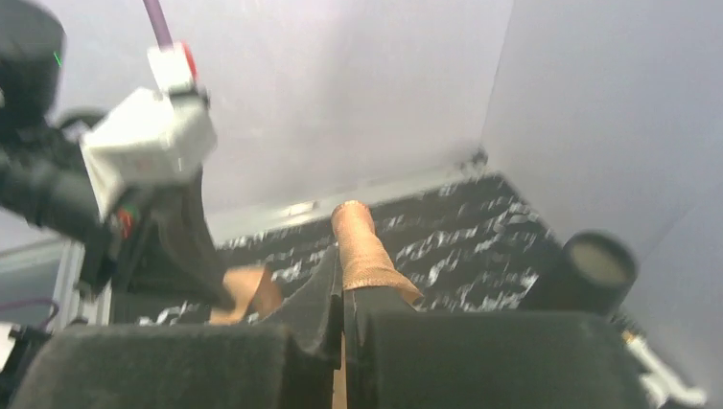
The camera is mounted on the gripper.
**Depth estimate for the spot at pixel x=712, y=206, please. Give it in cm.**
47 centimeters

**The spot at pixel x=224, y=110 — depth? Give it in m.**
0.66 meters

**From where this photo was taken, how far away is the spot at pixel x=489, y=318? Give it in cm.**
4 centimeters

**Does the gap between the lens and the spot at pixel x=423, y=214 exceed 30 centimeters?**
yes

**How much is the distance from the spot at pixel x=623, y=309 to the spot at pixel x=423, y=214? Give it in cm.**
34 centimeters

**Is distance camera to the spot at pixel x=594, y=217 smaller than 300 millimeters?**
no

